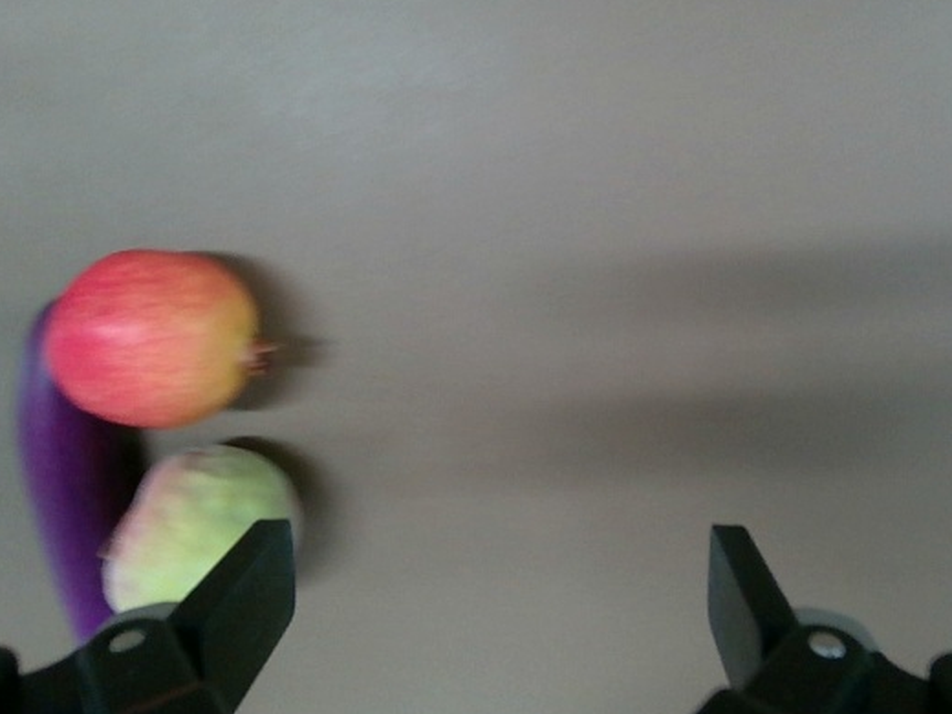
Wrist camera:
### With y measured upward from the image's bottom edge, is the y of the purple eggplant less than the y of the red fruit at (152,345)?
yes

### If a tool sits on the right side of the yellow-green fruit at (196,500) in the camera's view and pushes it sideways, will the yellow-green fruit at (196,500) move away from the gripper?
yes

